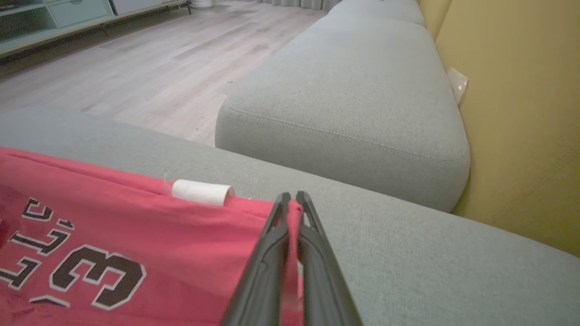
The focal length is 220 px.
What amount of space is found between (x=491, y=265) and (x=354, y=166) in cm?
25.8

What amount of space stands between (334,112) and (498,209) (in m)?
0.338

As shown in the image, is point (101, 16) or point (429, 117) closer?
point (429, 117)

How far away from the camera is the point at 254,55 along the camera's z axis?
1630 millimetres

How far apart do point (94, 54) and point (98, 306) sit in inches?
85.11

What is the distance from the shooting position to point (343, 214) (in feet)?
0.847

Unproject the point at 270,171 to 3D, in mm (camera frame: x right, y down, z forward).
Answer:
(-28, -13, 313)

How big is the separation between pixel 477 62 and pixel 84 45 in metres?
2.571

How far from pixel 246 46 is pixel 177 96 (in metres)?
0.883

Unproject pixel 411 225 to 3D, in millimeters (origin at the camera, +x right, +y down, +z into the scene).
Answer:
(141, 52, 259)

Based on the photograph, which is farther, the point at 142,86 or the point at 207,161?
the point at 142,86

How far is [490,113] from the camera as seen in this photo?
43.6cm

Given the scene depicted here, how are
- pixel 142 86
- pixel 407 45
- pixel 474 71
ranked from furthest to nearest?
pixel 142 86 → pixel 407 45 → pixel 474 71

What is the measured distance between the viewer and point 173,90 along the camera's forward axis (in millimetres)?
1221

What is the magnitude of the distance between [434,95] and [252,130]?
439 mm

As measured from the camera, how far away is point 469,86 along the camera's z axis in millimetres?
564

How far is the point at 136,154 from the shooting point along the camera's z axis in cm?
31.7

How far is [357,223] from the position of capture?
24.9cm

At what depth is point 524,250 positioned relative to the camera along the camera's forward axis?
251mm

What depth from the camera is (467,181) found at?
17.41 inches

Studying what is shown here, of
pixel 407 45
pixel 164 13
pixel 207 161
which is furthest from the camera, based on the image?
pixel 164 13

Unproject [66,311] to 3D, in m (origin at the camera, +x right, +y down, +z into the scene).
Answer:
(-0.171, 0.099, 0.159)

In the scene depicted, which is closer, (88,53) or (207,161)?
(207,161)
